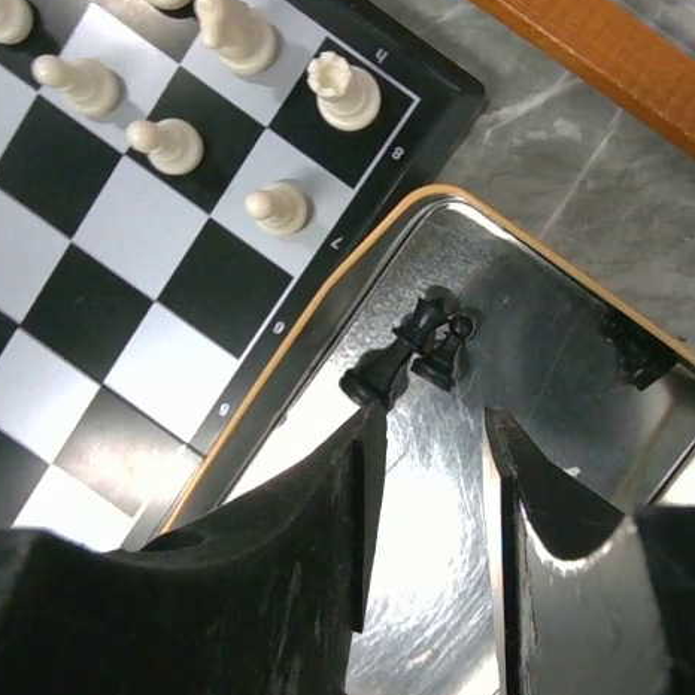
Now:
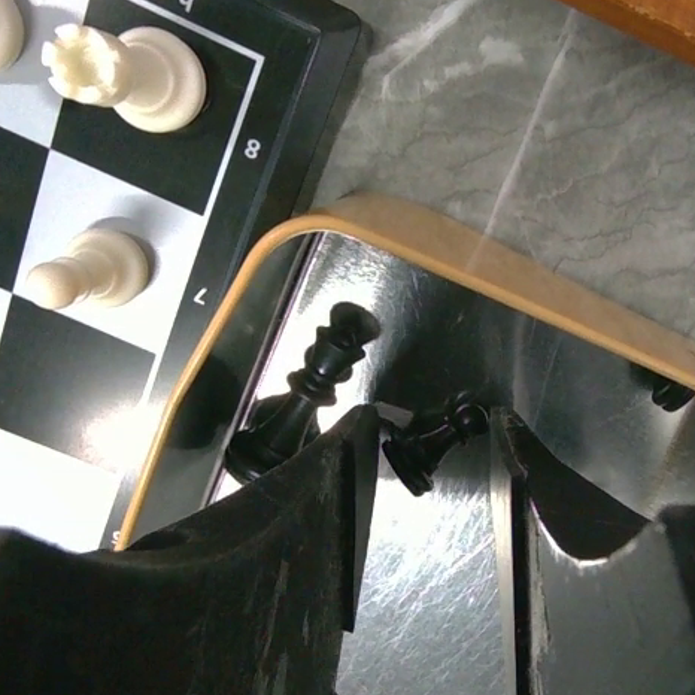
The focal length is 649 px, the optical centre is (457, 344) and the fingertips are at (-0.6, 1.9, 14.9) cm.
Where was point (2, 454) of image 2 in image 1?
[162, 329]
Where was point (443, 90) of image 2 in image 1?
[524, 146]
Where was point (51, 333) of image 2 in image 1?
[226, 249]
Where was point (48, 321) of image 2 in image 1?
[226, 240]
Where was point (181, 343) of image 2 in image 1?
[314, 274]
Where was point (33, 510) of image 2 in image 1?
[168, 377]
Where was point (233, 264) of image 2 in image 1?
[367, 225]
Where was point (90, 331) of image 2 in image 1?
[253, 253]
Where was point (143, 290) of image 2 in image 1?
[300, 230]
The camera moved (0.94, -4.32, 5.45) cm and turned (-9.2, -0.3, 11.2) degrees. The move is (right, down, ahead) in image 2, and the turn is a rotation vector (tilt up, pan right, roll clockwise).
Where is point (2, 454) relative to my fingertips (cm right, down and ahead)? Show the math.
Match in image 1: (162, 329)
Lens distortion: small
With the camera's turn undone = (162, 329) rotated by (9.2, 0.3, -11.2) degrees = (156, 283)
Parallax in y = 283 - 454 = -171 px
Pixels from centre = 283 - 344 = -61 px
Depth = (focal length · move down - pixels from centre · move ahead) / parallax = (649 · (-4.32) - (-61) · 5.45) / (-171) = (-2803.68 - (-332.45)) / (-171) = -2471.23 / (-171) = 14.5 cm
Right of the camera = (x - centre x) · depth / focal length = (2 - 457) · 14.5 / 649 = -10.2 cm
Down from the camera = (y - centre y) · depth / focal length = (454 - 344) · 14.5 / 649 = 2.5 cm
From the fingertips = (right, down, depth) - fingertips = (-10.2, 2.5, 14.5) - (-0.6, 1.9, 14.9) = (-9.6, 0.6, -0.4) cm
Would closing now pinch that exact spot? no
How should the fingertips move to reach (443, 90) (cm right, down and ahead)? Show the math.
Match in image 1: (524, 146)
Lens distortion: small
With the camera's turn undone = (524, 146) rotated by (9.2, 0.3, -11.2) degrees = (479, 15)
Parallax in y = 15 - 90 = -75 px
Pixels from centre = 15 - 344 = -329 px
Depth = (focal length · move down - pixels from centre · move ahead) / parallax = (649 · (-4.32) - (-329) · 5.45) / (-75) = (-2803.68 - (-1793.05)) / (-75) = -1010.63 / (-75) = 13.5 cm
Right of the camera = (x - centre x) · depth / focal length = (443 - 457) · 13.5 / 649 = -0.3 cm
Down from the camera = (y - centre y) · depth / focal length = (90 - 344) · 13.5 / 649 = -5.3 cm
From the fingertips = (right, down, depth) - fingertips = (-0.3, -5.3, 13.5) - (-0.6, 1.9, 14.9) = (0.3, -7.2, -1.4) cm
Would closing now pinch that exact spot? no
